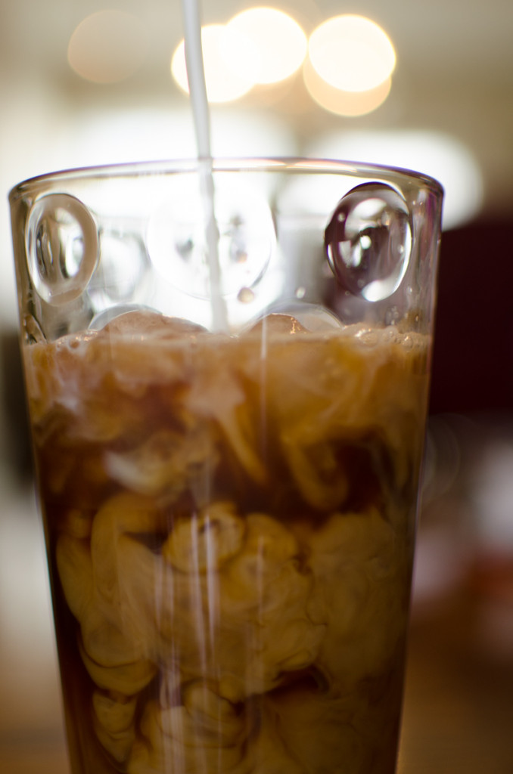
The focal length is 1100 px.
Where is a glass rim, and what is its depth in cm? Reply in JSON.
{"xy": [222, 165], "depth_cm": 21.4}
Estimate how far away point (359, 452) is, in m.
0.219
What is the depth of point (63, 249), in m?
0.218
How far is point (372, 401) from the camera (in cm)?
21.9
